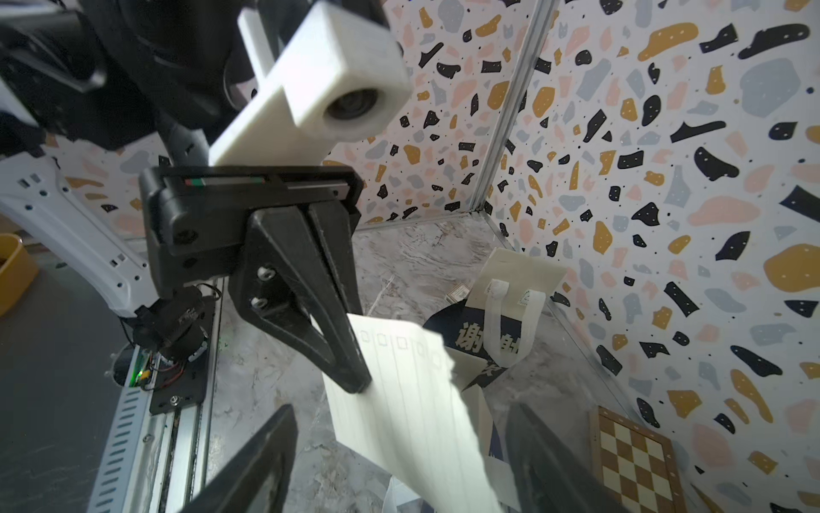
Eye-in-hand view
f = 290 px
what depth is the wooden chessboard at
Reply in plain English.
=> From the lens, the wooden chessboard is about 18.0 in away.
